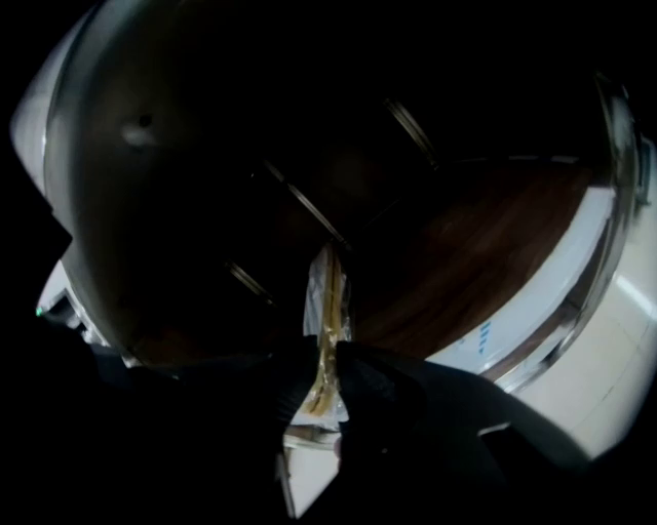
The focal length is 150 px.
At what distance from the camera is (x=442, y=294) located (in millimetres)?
122

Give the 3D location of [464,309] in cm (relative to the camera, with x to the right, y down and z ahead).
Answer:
(10.9, 3.9, 9.7)

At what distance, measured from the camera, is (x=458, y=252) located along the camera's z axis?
0.139m

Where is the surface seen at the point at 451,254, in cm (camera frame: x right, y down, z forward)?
(13.7, -0.6, 14.6)

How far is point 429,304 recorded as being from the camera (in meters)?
0.126

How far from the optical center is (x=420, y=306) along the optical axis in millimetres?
133

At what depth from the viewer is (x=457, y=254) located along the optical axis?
0.139m

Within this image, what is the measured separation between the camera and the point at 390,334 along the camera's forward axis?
13.3 centimetres

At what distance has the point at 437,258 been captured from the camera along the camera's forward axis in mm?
158

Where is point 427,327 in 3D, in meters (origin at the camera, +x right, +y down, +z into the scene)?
(0.083, 0.057, 0.111)

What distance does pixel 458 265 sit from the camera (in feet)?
0.424

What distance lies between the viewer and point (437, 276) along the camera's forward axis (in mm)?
141
